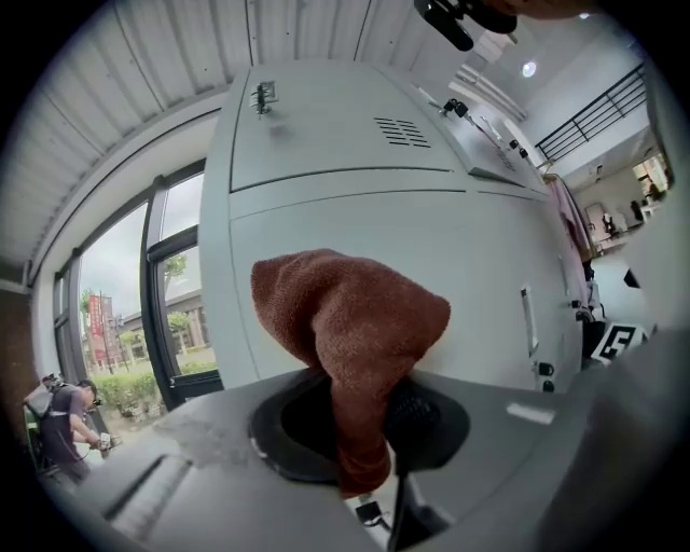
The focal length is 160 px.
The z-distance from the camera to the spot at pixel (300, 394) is 6.0 cm.
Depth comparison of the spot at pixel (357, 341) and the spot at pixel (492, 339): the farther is the spot at pixel (492, 339).
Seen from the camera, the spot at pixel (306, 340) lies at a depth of 8.0 cm.
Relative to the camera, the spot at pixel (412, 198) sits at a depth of 14.7 cm.
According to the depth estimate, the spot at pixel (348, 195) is 13.3 cm from the camera.
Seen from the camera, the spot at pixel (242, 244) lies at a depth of 11.0 cm.
